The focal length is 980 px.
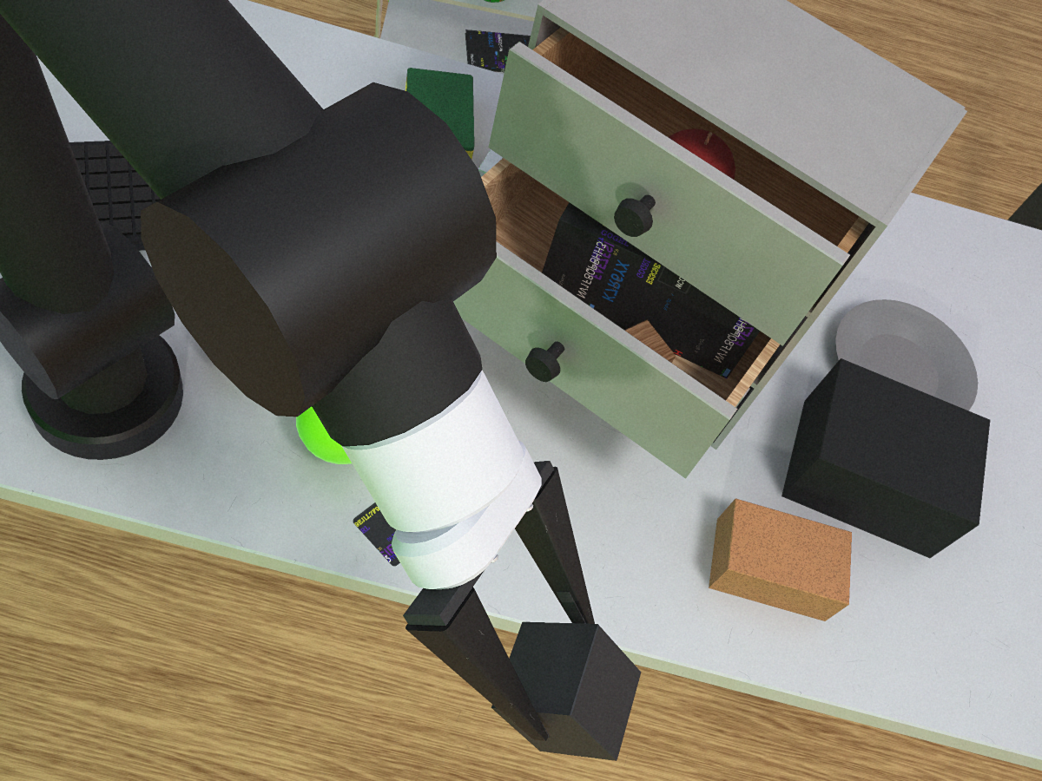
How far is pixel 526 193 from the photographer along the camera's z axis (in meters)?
0.870

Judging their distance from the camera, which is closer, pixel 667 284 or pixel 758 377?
pixel 667 284

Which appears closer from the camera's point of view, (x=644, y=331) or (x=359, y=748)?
(x=644, y=331)

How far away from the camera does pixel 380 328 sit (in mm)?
358

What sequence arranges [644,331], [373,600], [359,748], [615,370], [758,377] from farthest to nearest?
[373,600] → [359,748] → [758,377] → [644,331] → [615,370]

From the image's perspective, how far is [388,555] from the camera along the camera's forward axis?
798mm

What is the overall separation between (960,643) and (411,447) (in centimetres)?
66.7

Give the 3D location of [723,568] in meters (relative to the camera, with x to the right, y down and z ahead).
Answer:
(0.168, 0.148, 0.809)

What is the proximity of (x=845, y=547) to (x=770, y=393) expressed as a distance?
184 millimetres

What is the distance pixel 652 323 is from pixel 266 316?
1.669 ft

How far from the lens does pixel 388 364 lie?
1.199ft

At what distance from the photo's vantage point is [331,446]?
78.5 centimetres

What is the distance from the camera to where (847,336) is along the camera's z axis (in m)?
0.992

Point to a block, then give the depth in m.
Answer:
(575,687), 0.444 m

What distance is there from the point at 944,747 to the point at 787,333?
1.398 meters

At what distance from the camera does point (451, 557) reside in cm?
39.6

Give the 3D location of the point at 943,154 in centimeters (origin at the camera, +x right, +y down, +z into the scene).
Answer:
(113.2, -63.2, 261.8)

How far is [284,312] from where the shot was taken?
0.324 meters
